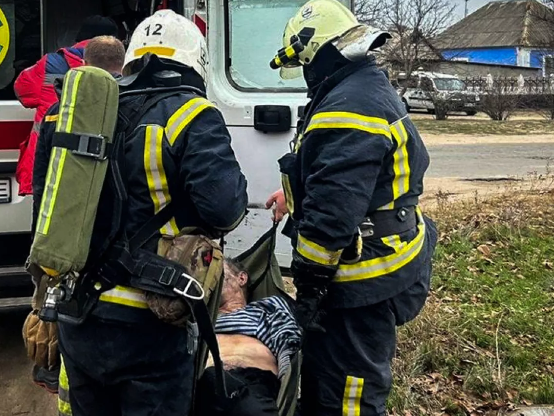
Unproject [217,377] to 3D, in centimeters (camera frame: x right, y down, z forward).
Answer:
(-20, 58, 266)

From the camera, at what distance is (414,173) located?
3.01 meters

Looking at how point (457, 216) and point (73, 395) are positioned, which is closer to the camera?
point (73, 395)

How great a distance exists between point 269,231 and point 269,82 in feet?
3.88

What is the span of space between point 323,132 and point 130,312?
93 cm

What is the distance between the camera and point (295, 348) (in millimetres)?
3349

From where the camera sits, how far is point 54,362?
10.4 feet

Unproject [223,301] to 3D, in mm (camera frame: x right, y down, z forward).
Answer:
(-256, 443, 3675)

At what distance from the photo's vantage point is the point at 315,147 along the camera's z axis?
283 cm

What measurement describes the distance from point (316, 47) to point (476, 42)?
5728cm

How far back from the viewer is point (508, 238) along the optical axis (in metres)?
7.43

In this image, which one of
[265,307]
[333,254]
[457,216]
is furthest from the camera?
[457,216]

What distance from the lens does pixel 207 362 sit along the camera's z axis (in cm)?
307

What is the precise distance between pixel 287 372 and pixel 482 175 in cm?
1011

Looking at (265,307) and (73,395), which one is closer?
(73,395)

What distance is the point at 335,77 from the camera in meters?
2.91

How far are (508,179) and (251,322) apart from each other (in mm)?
9456

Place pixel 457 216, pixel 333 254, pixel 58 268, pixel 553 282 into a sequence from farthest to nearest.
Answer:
pixel 457 216, pixel 553 282, pixel 333 254, pixel 58 268

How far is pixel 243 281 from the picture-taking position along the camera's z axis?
12.4 feet

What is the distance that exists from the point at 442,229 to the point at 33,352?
5.54m

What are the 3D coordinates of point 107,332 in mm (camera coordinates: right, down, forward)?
(-538, 394, 2445)

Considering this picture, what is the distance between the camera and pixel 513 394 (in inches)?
166
